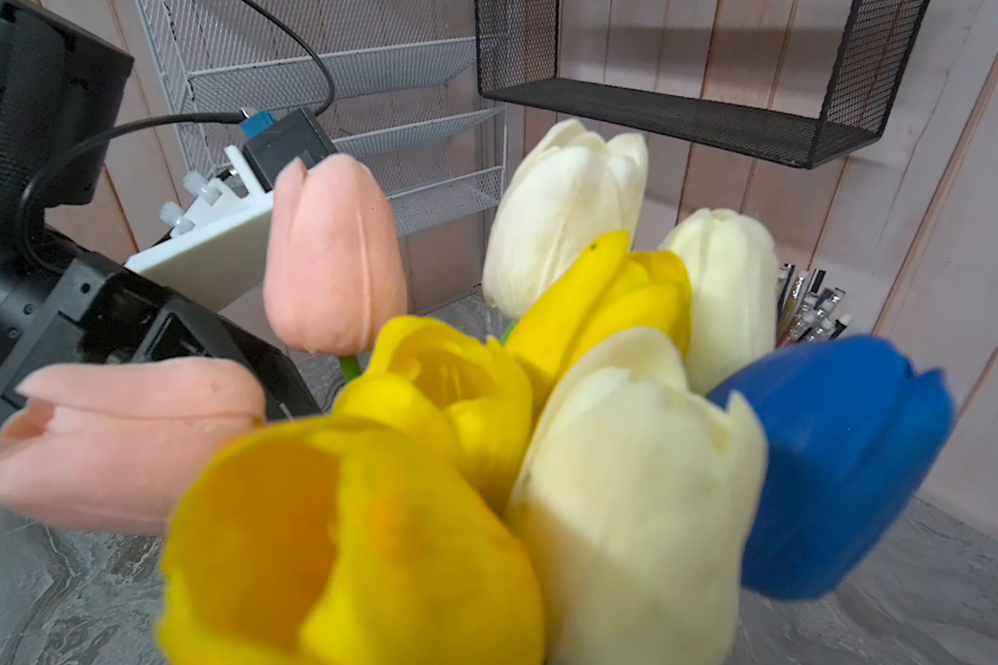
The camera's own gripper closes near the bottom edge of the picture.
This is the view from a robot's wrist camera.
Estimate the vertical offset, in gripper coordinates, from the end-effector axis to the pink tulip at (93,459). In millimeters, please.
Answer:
Up: 29 millimetres
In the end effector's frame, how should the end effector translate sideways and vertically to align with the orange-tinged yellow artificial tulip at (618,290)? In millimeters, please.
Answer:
Right: 23 millimetres and up: 56 millimetres
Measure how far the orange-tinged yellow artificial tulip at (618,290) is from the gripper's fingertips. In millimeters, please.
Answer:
65 millimetres
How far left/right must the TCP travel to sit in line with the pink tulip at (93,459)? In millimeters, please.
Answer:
Left: 71 millimetres
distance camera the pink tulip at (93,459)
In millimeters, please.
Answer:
95 millimetres
